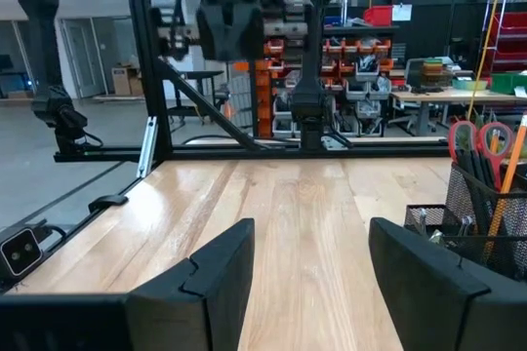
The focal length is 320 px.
Quick one: lateral offset from the jaws to the organizer at [499, 239]? A rough figure will do. Say it as you would aloud.
Answer:
Twenty-two centimetres right
In the picture from the camera on the wrist, what's the up/down difference between the organizer at [499, 239] and the gripper's direction line? A rough figure will do. Say it as you would aloud.
Answer:
Twelve centimetres down
What advance is still needed to bring the fingertips level with the organizer at [499, 239]? A rough figure will do. Say it as you would aloud.
Answer:
Nineteen centimetres
